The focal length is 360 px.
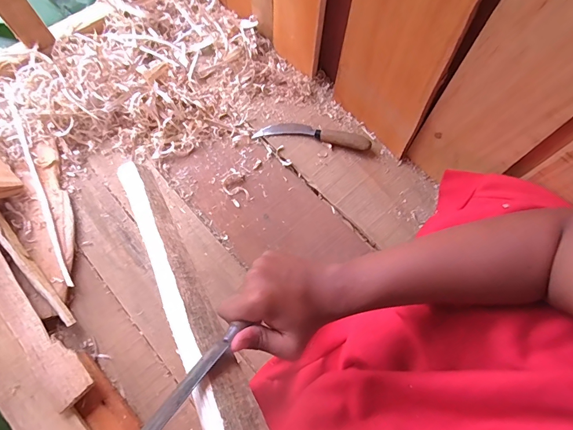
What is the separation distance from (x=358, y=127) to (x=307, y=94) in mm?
117

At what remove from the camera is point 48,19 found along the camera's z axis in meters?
1.264

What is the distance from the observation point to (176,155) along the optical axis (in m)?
0.644

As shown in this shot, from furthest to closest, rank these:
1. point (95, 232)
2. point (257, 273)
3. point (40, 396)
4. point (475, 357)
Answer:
1. point (95, 232)
2. point (40, 396)
3. point (475, 357)
4. point (257, 273)

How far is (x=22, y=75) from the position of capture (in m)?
0.648

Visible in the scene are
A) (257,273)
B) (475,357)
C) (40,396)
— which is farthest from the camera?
(40,396)

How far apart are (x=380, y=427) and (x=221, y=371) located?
0.205 m

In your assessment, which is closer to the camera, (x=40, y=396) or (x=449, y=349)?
(x=449, y=349)

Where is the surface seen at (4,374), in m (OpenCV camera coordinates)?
(-0.367, 0.207, 0.465)

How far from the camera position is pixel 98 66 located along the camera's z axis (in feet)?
2.141

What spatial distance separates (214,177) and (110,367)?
0.334 meters

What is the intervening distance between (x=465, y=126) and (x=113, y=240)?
22.18 inches

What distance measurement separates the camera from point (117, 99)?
2.087 feet

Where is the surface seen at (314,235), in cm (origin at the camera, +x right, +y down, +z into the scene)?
(4.8, 3.4, 60.1)

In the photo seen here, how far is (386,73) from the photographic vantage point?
0.528 m

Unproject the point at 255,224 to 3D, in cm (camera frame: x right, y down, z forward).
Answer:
(-5.3, 1.6, 60.4)

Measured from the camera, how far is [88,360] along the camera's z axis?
49.4 cm

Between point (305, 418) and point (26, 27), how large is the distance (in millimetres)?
783

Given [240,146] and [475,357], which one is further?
[240,146]

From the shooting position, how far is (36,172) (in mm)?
611

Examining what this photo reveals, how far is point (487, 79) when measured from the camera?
0.414 m

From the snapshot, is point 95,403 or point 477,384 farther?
point 95,403

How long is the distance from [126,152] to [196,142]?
0.125 m
